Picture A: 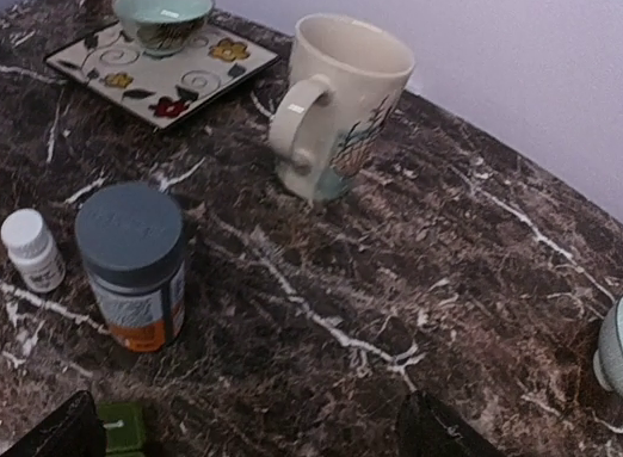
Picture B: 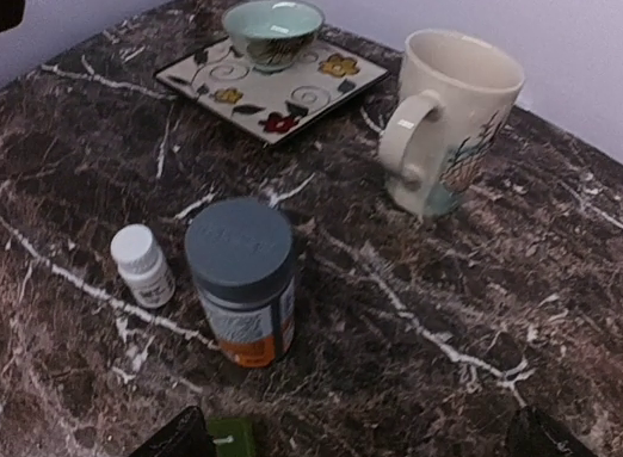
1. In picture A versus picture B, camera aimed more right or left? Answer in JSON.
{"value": "right"}
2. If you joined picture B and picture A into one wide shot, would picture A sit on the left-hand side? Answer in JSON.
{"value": "no"}
